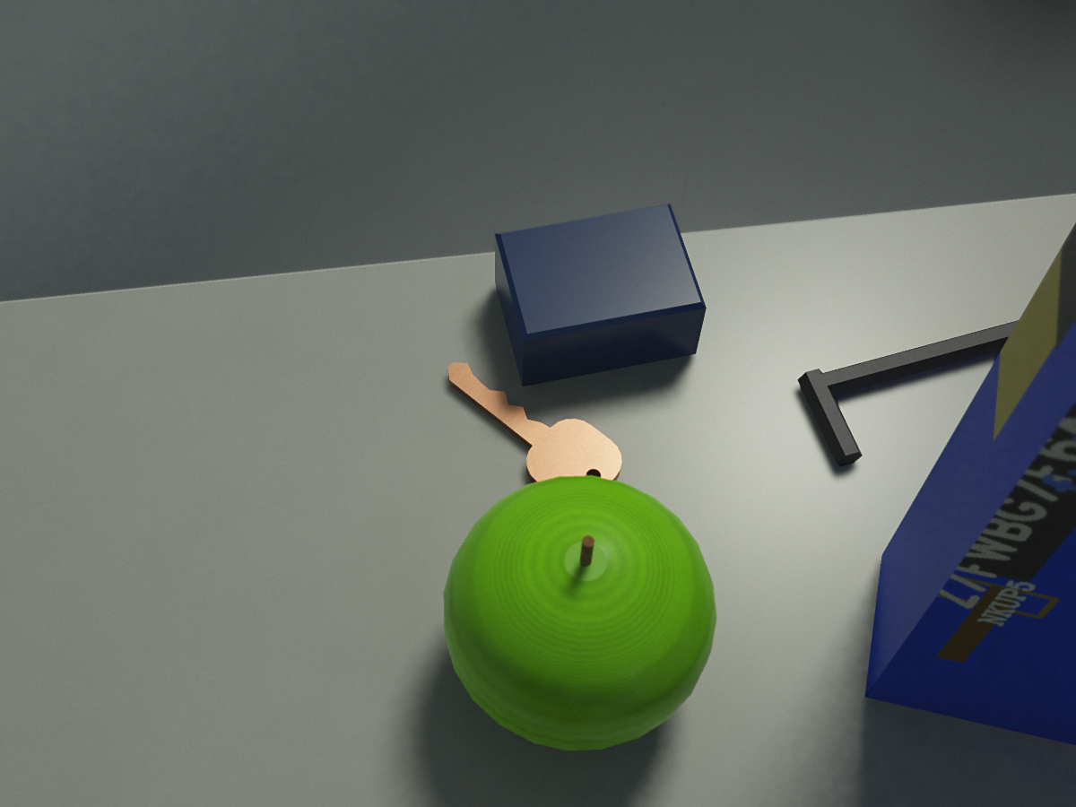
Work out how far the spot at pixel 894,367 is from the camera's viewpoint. The spot at pixel 894,367 sits about 37.6 centimetres away.
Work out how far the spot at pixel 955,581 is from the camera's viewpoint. The spot at pixel 955,581 sits about 27.4 centimetres away.
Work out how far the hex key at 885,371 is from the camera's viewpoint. The hex key at 885,371 sits about 37.6 centimetres away.
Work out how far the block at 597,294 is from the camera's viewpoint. The block at 597,294 sits about 36.3 centimetres away.
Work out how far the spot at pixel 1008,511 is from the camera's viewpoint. The spot at pixel 1008,511 sits about 24.6 centimetres away.
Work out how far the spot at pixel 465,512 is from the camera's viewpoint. The spot at pixel 465,512 sits about 35.9 centimetres away.
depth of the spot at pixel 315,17 I'd estimate 137.6 centimetres.
